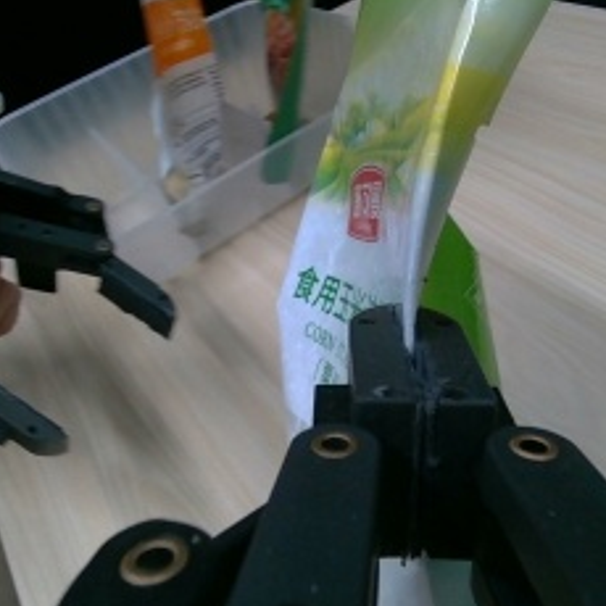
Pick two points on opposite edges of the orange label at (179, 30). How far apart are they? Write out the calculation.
Real size ≈ 3.7 cm
Opposite edges: (148, 38), (204, 24)
Size in pixels = √((204 - 148)² + (38 - 24)²) = 58 px
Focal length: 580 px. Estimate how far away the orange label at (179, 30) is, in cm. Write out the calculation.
Depth = focal length × real size / size in pixels = 580 × 3.7 / 58 = 37.0 cm
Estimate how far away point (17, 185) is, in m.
0.253
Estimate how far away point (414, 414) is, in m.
0.076
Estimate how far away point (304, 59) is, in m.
0.350
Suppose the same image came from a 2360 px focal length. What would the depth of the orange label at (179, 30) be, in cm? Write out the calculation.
Depth = focal length × real size / size in pixels = 2360 × 3.7 / 58 = 150.6 cm
